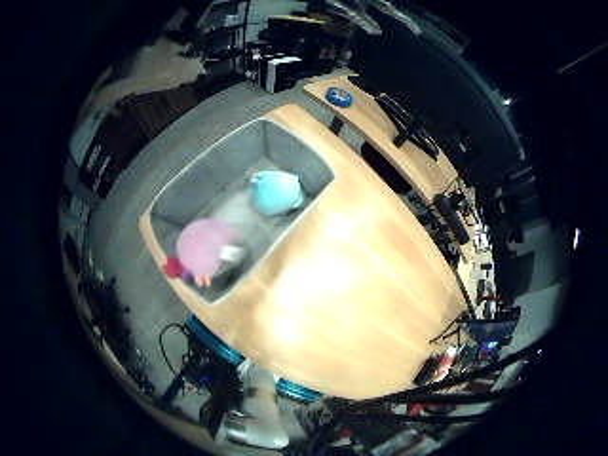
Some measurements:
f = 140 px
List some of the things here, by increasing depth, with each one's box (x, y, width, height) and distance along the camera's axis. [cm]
1. gray fabric bin: [152, 118, 180, 184], 31.3 cm
2. light blue plush toy: [251, 169, 53, 46], 31.6 cm
3. blue tape roll: [325, 87, 28, 21], 49.7 cm

